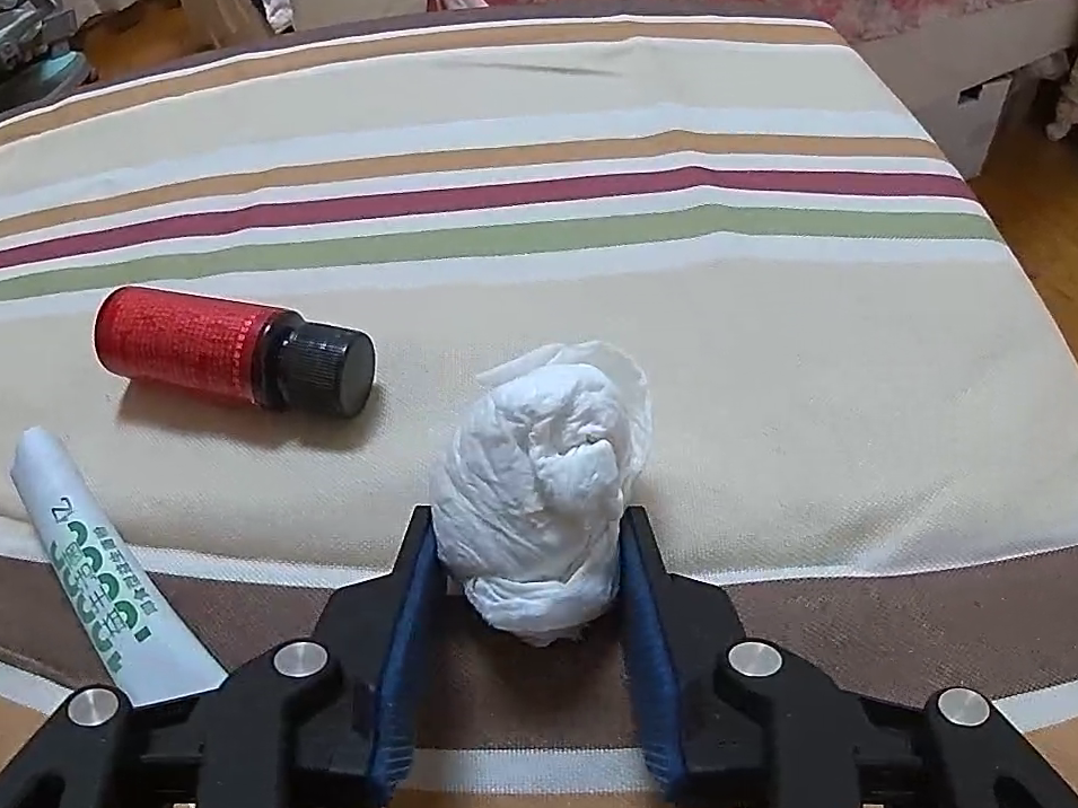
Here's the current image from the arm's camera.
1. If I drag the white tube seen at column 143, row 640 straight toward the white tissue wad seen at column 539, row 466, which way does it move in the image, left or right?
Right
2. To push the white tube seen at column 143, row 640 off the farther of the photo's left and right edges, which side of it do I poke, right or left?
Left
